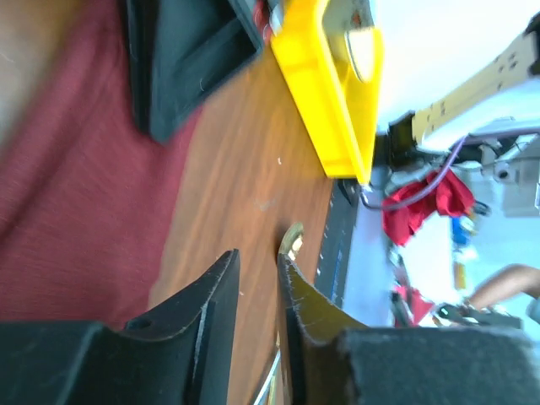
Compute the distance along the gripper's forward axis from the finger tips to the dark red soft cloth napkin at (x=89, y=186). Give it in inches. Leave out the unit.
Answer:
1.4
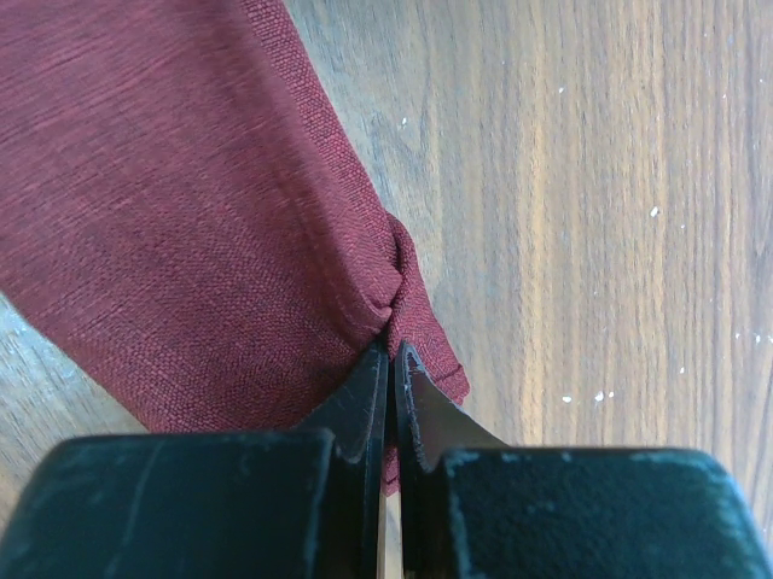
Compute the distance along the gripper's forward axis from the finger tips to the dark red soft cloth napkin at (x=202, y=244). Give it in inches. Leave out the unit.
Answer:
0.2
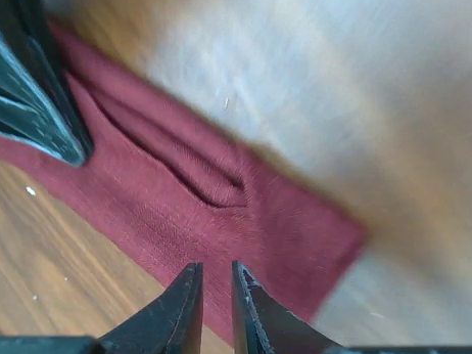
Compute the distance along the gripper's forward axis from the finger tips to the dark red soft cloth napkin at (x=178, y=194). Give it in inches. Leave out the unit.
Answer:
2.4
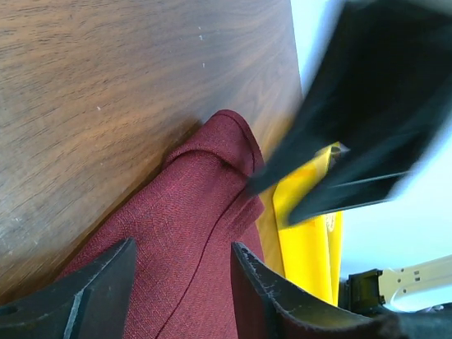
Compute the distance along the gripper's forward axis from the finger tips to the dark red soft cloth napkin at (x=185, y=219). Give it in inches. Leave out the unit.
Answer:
1.5
